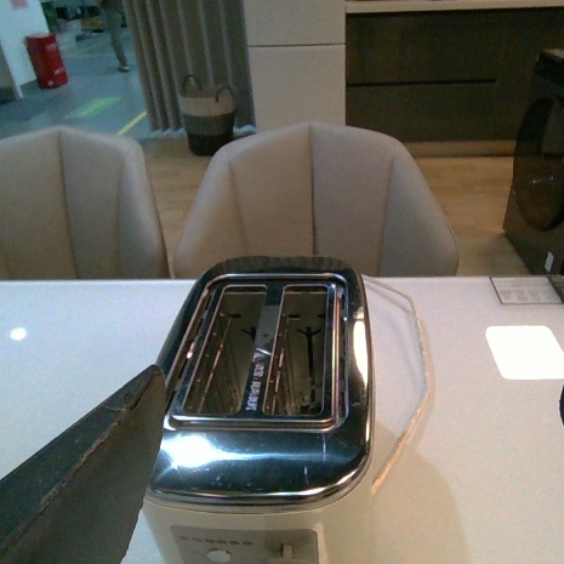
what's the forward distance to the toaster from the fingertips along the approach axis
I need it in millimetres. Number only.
99
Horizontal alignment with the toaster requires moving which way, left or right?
left
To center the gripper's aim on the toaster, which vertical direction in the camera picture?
down
